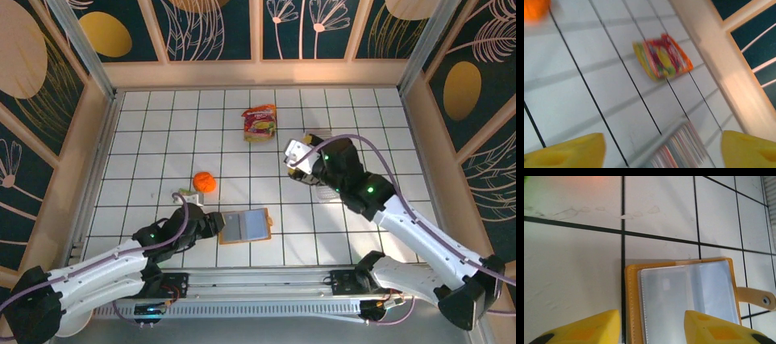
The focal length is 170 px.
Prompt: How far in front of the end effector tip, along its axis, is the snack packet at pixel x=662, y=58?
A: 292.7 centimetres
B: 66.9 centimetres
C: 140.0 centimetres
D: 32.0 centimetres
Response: D

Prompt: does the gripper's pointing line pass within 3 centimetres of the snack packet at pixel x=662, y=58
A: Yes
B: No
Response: B

